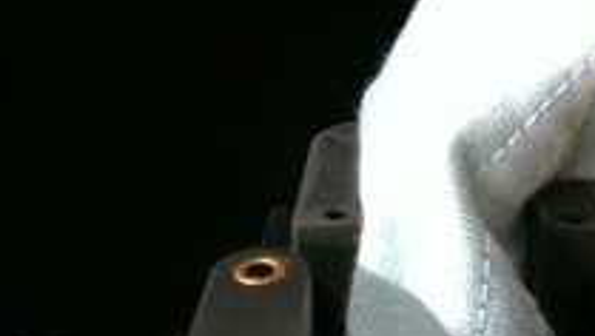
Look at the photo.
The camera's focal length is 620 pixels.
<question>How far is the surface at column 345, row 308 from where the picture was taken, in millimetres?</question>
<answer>81 mm</answer>
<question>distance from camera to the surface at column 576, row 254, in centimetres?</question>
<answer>7.4 cm</answer>
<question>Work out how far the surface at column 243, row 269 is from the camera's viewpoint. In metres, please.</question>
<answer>0.077 m</answer>
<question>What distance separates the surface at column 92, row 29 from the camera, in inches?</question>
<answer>32.4 in</answer>
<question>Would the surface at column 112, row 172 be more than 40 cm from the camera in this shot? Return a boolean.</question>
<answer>True</answer>
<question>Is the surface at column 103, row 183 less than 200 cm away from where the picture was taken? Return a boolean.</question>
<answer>True</answer>
